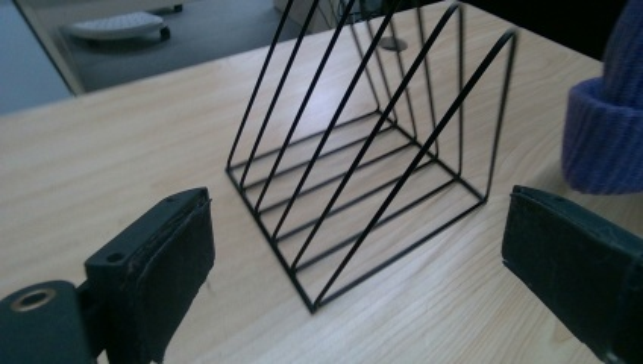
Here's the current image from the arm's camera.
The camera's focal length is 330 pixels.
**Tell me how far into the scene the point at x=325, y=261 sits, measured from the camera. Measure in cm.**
I'd say 26.1 centimeters.

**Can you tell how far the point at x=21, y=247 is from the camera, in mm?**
The camera is 254 millimeters from the point at x=21, y=247.

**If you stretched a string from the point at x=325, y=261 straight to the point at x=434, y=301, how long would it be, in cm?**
Approximately 8.7 centimeters.

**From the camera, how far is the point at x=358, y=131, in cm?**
That's 36.5 centimeters.

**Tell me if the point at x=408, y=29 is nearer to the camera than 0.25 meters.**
no

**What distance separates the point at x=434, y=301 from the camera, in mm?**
243 millimeters, roughly.

